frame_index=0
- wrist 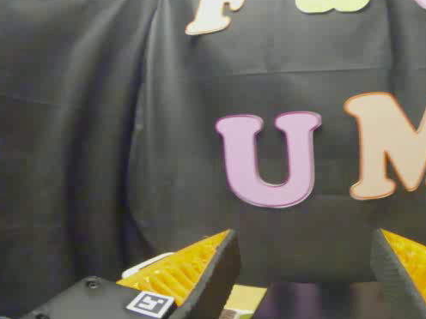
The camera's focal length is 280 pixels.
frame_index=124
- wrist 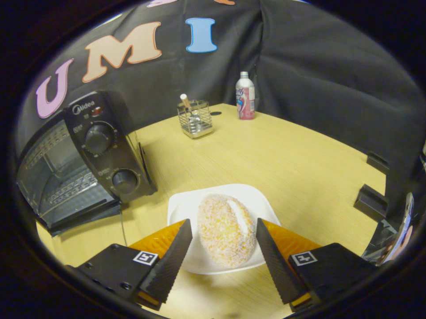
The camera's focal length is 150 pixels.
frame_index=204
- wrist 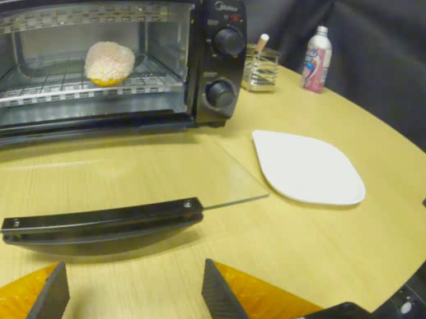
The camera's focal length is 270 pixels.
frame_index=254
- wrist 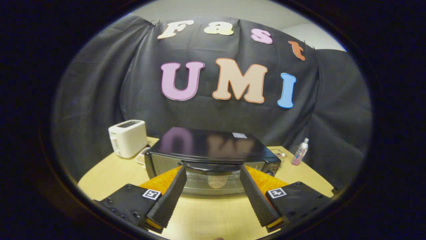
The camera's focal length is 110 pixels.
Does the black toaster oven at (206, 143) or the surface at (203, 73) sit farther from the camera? surface at (203, 73)
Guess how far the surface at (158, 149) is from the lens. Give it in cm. 22.2
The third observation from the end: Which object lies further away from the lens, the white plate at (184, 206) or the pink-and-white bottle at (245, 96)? pink-and-white bottle
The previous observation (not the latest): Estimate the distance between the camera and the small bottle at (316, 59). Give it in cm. 57.4
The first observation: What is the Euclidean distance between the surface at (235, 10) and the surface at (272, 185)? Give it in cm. 63.4
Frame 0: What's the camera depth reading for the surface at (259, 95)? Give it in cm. 74.6
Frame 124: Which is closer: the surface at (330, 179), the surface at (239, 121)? surface at (330, 179)
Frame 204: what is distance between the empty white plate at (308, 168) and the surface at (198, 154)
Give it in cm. 13.9
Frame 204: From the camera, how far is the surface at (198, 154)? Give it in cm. 32.2
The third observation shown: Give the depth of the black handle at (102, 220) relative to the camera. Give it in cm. 16.0
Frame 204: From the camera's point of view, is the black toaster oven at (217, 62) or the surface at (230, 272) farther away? black toaster oven at (217, 62)
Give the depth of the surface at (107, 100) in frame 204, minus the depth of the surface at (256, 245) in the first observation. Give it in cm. -46.1
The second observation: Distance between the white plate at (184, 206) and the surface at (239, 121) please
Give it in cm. 37.1
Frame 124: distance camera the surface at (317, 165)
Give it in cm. 23.3
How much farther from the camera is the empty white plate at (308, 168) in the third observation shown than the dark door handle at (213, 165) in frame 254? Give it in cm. 11.4
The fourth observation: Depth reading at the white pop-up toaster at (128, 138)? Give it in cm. 36.9
